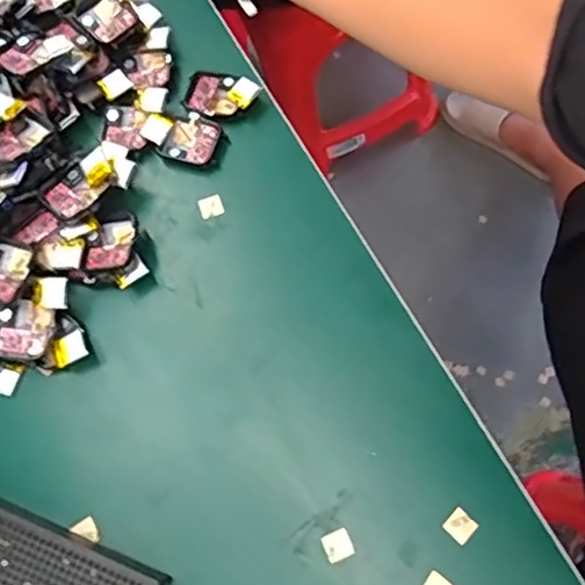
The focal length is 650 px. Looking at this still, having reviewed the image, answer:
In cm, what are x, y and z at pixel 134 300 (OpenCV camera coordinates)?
(-10.6, 0.4, 45.5)

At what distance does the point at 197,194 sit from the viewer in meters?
0.476

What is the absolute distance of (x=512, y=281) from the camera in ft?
3.971

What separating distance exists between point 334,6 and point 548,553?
377 mm

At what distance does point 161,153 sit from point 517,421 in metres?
0.860

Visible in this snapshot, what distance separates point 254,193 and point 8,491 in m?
0.249

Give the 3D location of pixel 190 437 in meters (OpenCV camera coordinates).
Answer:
(-0.064, 0.092, 0.429)

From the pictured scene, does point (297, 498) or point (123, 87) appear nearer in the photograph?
point (297, 498)

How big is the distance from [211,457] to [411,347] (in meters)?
0.146

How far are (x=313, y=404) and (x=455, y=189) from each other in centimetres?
89.7

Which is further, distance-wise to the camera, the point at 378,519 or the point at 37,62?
the point at 37,62

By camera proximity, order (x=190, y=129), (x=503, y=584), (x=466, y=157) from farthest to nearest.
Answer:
(x=466, y=157)
(x=190, y=129)
(x=503, y=584)

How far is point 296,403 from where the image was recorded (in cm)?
42.5

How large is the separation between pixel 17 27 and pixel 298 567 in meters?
0.445

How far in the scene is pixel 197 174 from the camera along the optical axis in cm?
47.8

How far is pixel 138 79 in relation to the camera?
1.657ft

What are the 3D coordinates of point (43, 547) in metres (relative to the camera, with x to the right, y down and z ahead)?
(-0.144, 0.148, 0.401)

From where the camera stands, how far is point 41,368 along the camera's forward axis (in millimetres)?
444

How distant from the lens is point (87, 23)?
0.502 m

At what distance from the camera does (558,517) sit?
0.853m

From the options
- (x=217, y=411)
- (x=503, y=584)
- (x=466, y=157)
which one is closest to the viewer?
(x=503, y=584)

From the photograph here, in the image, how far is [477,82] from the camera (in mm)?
403
